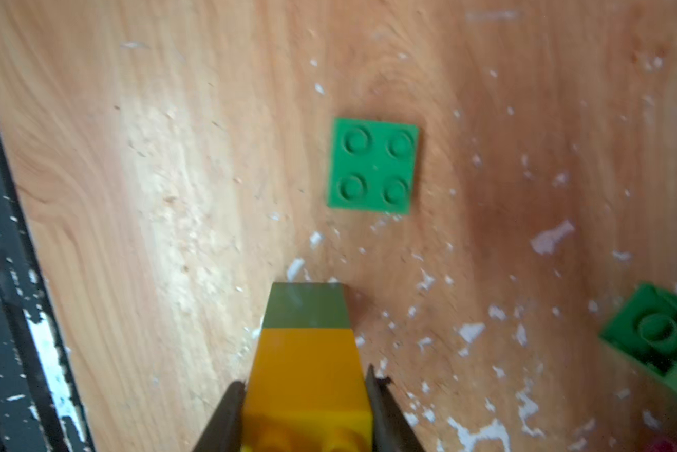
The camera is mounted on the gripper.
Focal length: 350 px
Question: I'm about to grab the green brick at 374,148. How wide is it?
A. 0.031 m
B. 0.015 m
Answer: A

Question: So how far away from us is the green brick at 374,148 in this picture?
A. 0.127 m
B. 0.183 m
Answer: A

